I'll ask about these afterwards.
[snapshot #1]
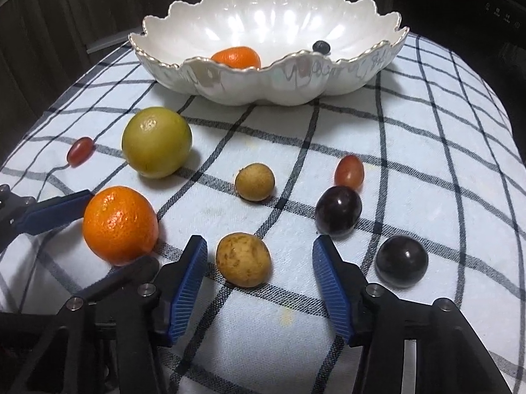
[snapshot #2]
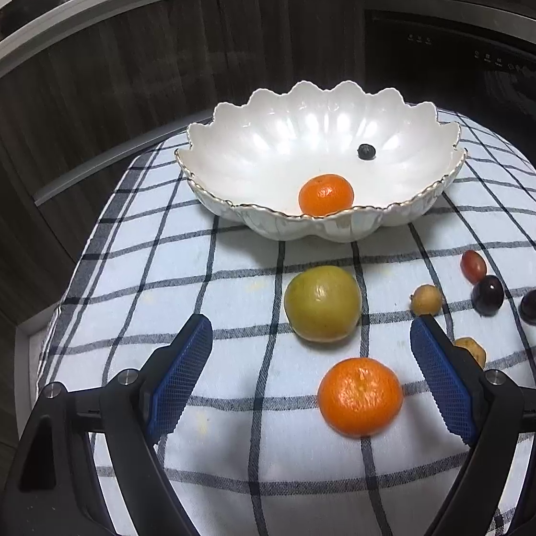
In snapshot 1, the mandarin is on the left.
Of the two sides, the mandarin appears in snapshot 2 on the right.
